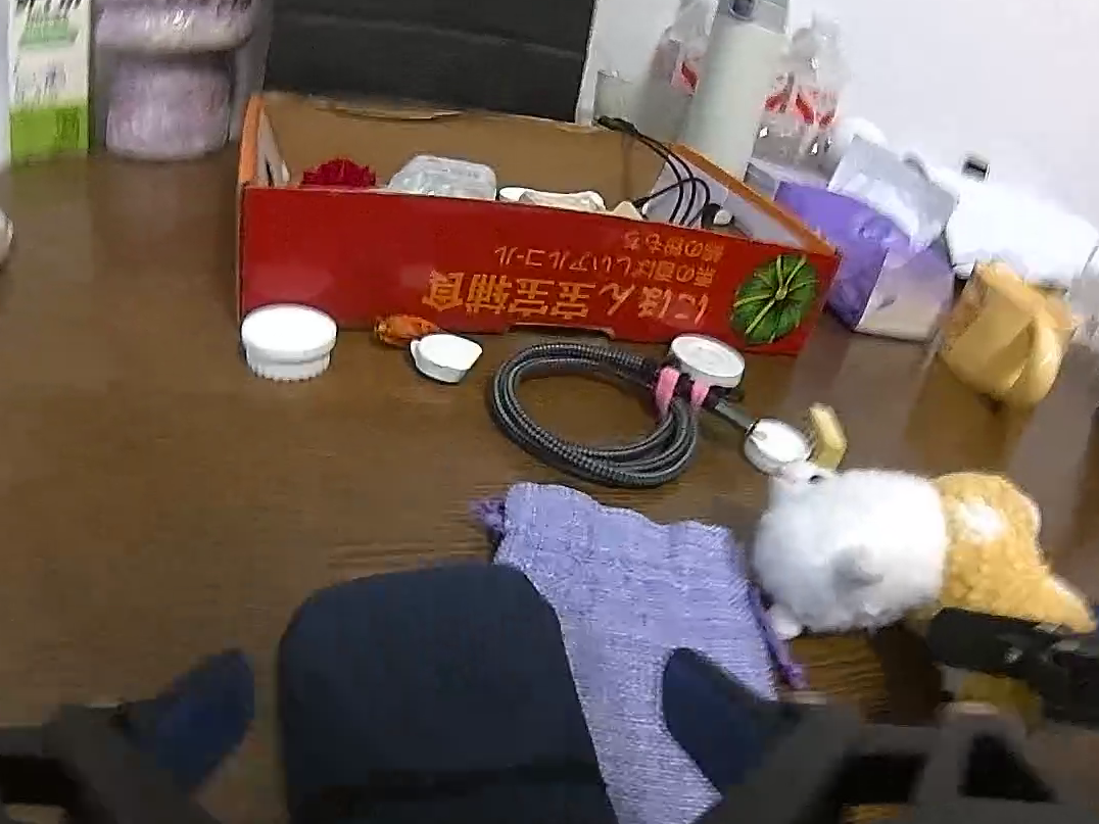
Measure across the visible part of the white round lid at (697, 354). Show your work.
Real span ≈ 4.0 cm
Edges: (672, 342), (742, 377)
Span in the image = √((742 − 672)² + (377 − 342)²) = 78 px
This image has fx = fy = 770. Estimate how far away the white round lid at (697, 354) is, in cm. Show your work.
Depth = focal length × real span ÷ span in the image = 770 × 4.0 ÷ 78 = 39.5 cm
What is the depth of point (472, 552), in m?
0.252
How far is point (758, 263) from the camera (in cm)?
37.2
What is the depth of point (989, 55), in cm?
64.6
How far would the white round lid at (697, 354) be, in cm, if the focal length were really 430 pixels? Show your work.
Depth = focal length × real span ÷ span in the image = 430 × 4.0 ÷ 78 = 22.1 cm
